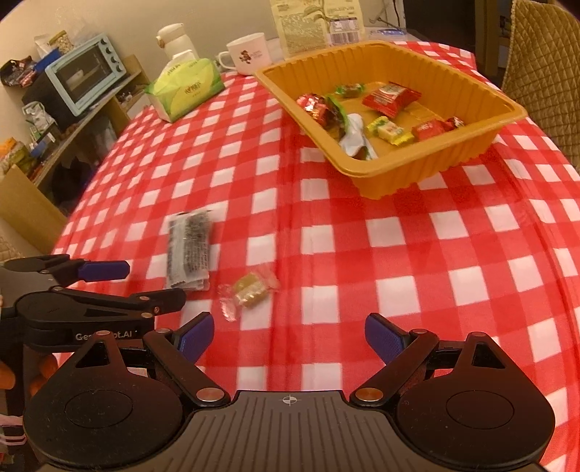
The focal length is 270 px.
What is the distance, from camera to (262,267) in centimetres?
21.9

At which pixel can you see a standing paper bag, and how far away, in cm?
[315, 21], 42.7 cm

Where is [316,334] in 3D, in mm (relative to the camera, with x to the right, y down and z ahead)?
(18, 56, 177)

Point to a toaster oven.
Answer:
[85,76]

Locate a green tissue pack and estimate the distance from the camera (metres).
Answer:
[186, 89], 0.423 metres

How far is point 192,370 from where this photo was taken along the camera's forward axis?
67 millimetres

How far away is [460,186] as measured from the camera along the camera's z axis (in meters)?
0.212

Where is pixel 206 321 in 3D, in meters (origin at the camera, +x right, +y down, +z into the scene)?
(-0.039, 0.033, 0.121)

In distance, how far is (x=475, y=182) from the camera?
0.209m

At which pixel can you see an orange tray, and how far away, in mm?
(394, 178), 201 mm

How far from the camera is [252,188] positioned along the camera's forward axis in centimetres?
27.5

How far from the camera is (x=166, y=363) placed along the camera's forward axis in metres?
0.068

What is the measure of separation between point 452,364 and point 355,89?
0.363 m

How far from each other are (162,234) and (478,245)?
0.309m

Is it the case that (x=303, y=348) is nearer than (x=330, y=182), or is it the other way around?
(x=303, y=348)

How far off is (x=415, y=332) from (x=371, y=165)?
0.355 ft

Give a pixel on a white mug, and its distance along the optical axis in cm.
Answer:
(250, 52), 44.1 cm

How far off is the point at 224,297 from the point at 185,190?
0.169 metres

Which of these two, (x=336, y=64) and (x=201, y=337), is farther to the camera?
(x=336, y=64)

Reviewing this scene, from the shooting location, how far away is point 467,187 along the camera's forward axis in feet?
0.687

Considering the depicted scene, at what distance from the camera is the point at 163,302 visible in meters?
0.185

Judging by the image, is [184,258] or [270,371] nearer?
[270,371]
